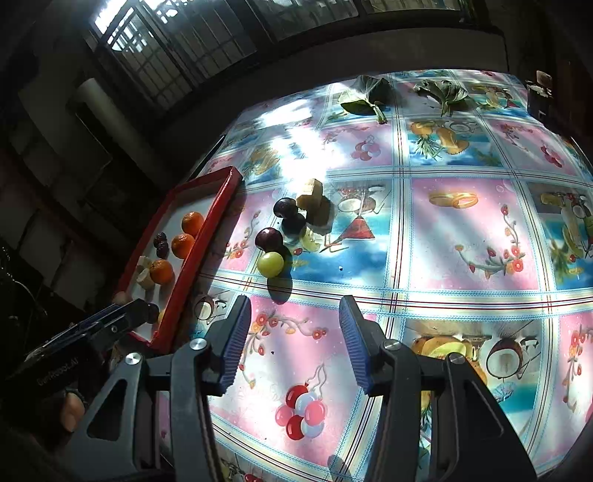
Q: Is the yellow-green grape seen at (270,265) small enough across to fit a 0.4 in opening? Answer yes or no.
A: No
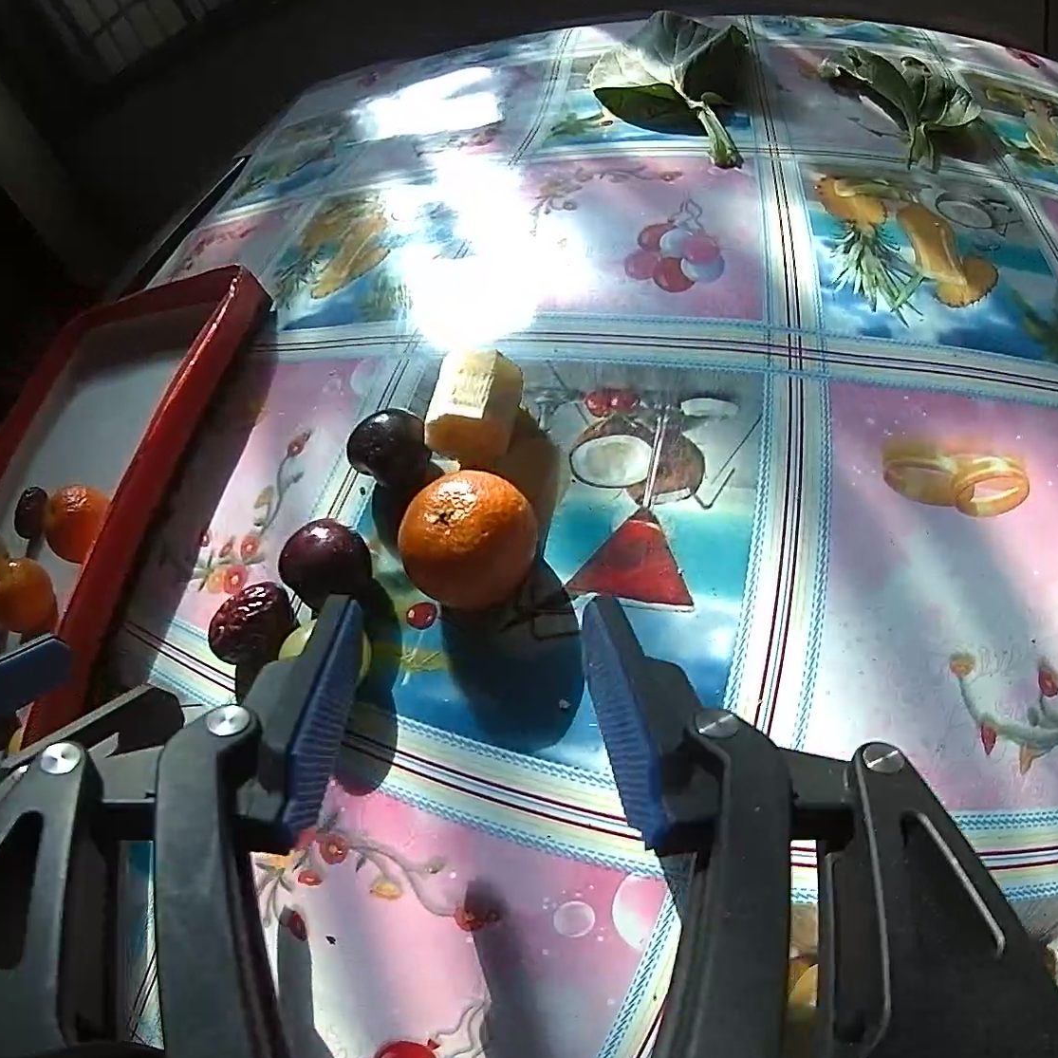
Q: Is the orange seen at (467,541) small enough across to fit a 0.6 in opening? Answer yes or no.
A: No
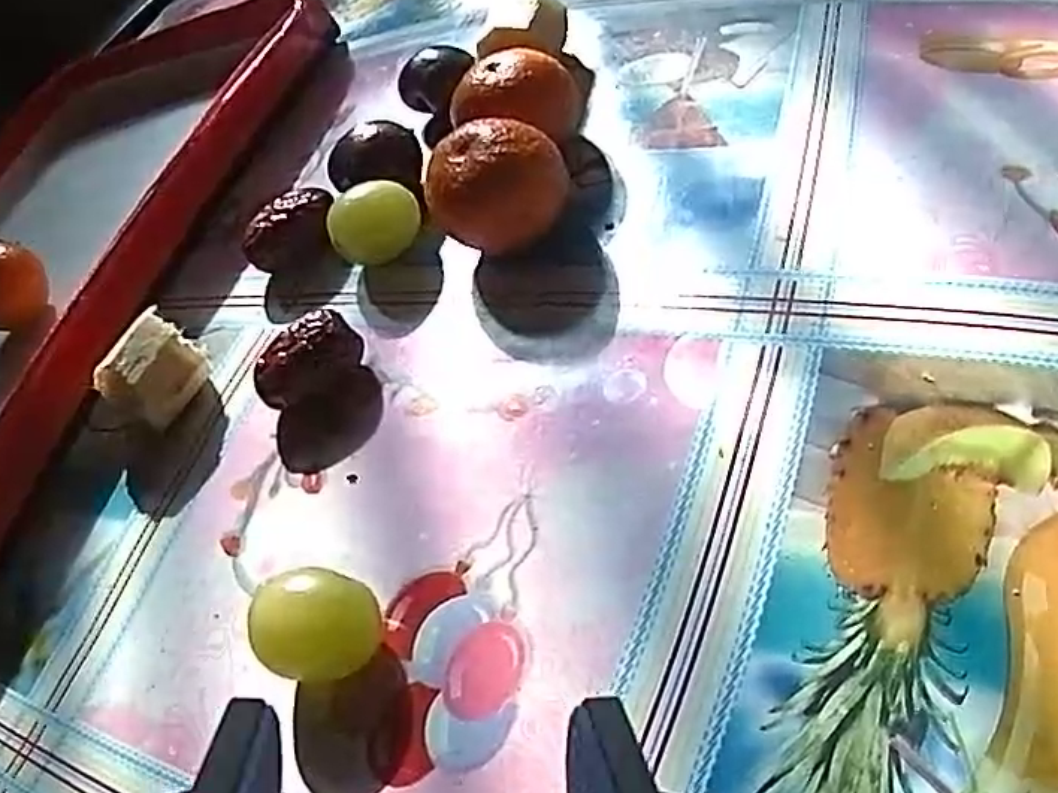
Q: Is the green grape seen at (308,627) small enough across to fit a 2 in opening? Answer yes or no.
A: Yes
